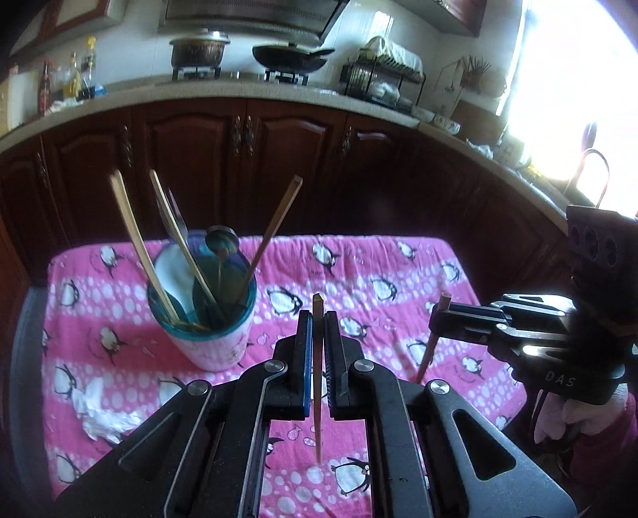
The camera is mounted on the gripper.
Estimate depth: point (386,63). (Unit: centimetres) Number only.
101.2
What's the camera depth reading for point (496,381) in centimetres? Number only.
33.3
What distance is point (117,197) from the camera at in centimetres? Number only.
15.9
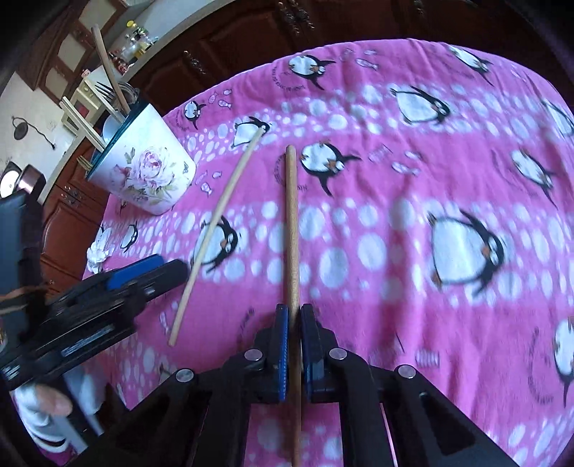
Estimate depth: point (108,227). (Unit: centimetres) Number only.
33.3
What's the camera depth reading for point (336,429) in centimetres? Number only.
8.9
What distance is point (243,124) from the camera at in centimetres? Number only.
24.0
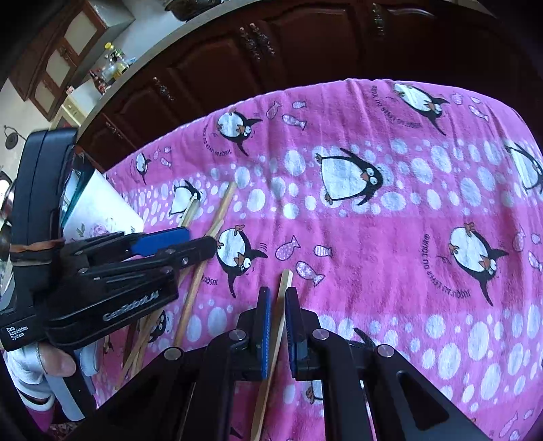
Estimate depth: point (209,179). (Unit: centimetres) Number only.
23.1
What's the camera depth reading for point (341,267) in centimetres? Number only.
13.6
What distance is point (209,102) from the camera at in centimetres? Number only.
69.2
